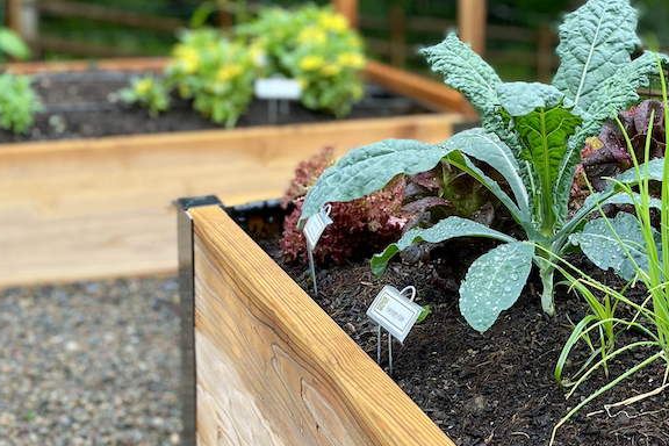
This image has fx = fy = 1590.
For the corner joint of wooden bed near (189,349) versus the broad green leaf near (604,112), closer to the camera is the broad green leaf.
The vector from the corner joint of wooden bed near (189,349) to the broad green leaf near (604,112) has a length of 2 ft.
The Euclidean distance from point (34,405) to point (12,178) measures 2 ft.
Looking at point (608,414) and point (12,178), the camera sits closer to point (608,414).
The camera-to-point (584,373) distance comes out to 5 ft.
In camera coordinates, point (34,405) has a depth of 8 ft.
